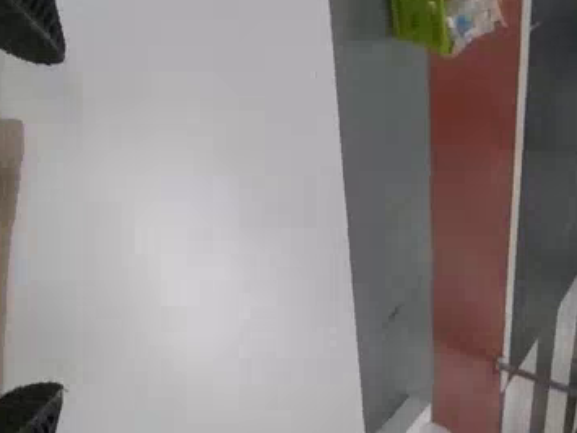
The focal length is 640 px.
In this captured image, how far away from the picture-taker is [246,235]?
1.168 feet

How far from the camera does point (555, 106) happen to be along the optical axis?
3325 mm

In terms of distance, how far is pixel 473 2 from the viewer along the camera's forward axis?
1.753m

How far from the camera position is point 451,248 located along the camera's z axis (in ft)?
8.696

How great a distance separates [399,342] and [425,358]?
1.029ft

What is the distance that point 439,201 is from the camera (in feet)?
8.061

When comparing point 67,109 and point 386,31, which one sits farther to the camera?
point 386,31

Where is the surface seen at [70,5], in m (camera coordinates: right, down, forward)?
(-0.083, -0.081, 0.248)

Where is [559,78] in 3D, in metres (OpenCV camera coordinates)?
(1.427, -0.723, 3.292)

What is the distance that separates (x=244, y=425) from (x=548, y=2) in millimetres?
3012

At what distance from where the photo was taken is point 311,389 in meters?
0.444

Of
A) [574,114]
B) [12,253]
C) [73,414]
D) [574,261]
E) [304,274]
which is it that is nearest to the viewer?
[12,253]

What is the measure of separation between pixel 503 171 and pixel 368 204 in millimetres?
1180

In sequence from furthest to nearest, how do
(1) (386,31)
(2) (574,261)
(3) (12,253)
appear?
(2) (574,261) > (1) (386,31) > (3) (12,253)

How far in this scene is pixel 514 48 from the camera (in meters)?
2.699

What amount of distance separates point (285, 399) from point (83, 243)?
0.201m

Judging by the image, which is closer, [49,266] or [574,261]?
[49,266]

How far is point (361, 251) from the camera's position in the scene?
2.072m

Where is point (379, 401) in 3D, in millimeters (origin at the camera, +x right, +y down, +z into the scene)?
(350, 708, 2428)

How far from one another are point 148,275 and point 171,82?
0.092 metres

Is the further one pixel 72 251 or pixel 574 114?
pixel 574 114

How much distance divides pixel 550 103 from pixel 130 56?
3353 mm

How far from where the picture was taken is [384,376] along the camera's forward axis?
241.9 cm
